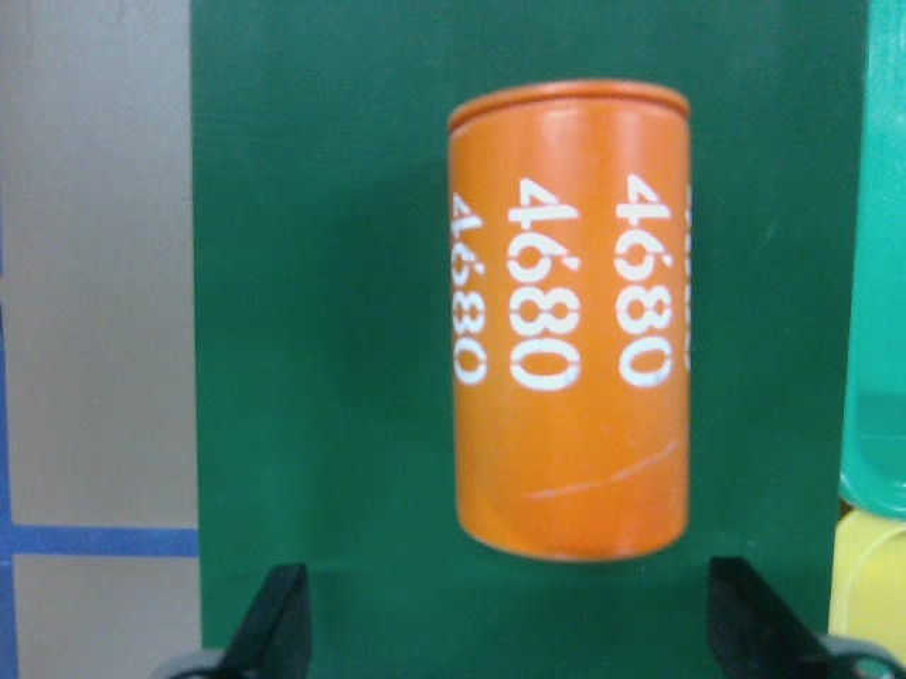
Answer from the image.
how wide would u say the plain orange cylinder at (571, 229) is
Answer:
About 4.3 cm.
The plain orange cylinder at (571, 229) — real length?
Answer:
About 8.1 cm.
